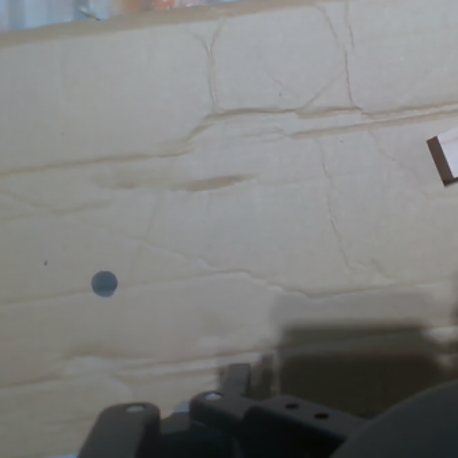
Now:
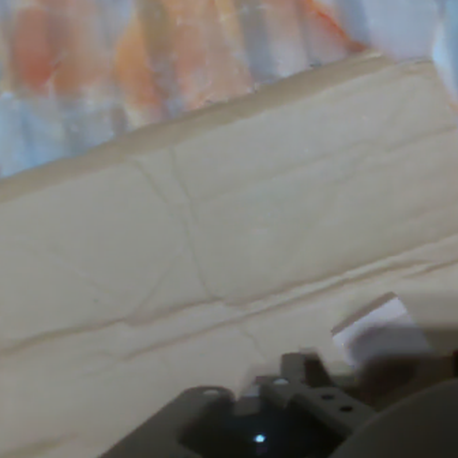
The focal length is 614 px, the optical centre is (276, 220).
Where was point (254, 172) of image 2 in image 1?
[397, 30]
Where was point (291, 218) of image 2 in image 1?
[415, 65]
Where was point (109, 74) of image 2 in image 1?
out of view
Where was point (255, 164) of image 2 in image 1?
[399, 24]
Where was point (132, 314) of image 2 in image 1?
[300, 107]
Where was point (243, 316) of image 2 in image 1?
[371, 122]
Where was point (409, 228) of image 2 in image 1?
out of view
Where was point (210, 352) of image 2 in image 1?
[345, 140]
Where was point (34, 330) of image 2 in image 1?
[235, 105]
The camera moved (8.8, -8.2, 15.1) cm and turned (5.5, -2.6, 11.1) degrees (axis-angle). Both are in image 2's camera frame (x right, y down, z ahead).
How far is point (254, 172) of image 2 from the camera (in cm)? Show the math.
Same point in image 1: (397, 30)
Lens distortion: small
With the camera's turn undone = (397, 30) rotated by (-5.5, 2.6, -11.1) degrees = (390, 69)
Disparity in x = 390 - 254 = 136 px
Pixels from centre = 390 - 276 = 114 px
Depth = (focal length * move right - pixels from centre * move ahead) / disparity = (614 * 8.8 - 114 * 15.1) / 136 = (5403.2 - 1721.4) / 136 = 3681.8 / 136 = 27.1 cm
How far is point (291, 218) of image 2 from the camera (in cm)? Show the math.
Same point in image 1: (415, 65)
Lens distortion: small
With the camera's turn undone = (415, 65) rotated by (-5.5, 2.6, -11.1) degrees = (415, 99)
Disparity in x = 415 - 291 = 124 px
Pixels from centre = 415 - 276 = 139 px
Depth = (focal length * move right - pixels from centre * move ahead) / disparity = (614 * 8.8 - 139 * 15.1) / 124 = (5403.2 - 2098.9) / 124 = 3304.3 / 124 = 26.6 cm
